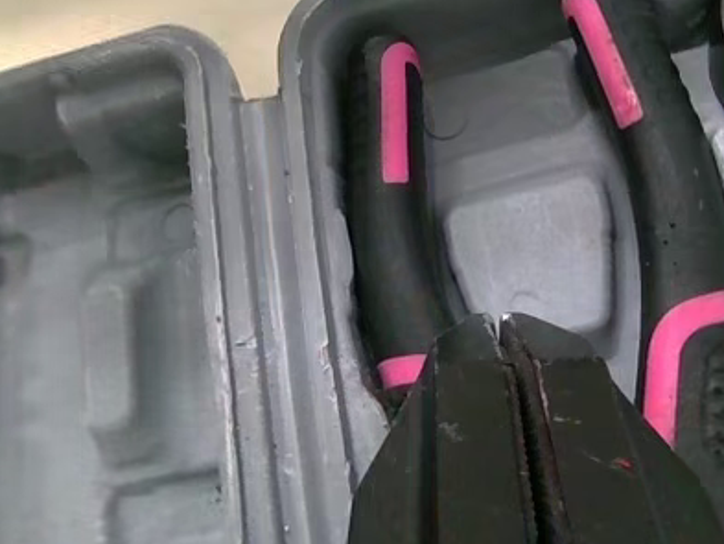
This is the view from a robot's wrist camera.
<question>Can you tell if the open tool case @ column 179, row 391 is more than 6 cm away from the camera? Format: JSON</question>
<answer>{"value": true}</answer>
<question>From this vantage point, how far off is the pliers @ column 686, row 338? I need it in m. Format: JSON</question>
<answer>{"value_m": 0.088}</answer>
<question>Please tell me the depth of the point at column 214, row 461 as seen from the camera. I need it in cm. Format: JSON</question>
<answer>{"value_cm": 11.0}</answer>
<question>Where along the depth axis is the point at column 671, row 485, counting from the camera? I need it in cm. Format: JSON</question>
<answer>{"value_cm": 6.3}</answer>
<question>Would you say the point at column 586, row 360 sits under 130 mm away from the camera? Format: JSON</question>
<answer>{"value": true}</answer>
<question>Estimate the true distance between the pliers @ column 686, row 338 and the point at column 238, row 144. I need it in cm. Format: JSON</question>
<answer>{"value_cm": 7.3}</answer>
